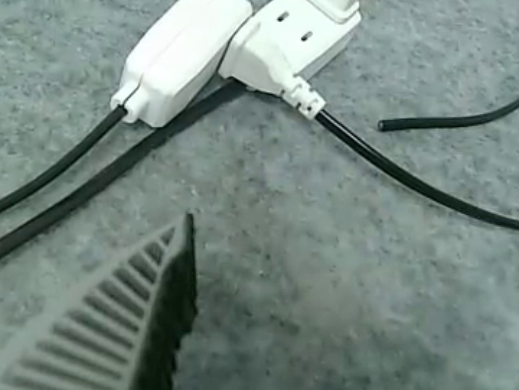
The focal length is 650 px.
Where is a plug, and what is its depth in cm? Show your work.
Position in the image: (175, 57)
Edges: (150, 29), (208, 79)
Span in the image = √((208 − 150)² + (79 − 29)²) = 77 px
Actual span ≈ 2.5 cm
Depth = focal length × actual span ÷ span in the image = 650 × 2.5 ÷ 77 = 21.1 cm
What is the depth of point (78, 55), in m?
0.230
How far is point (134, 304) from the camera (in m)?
0.096
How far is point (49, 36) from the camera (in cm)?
23.1
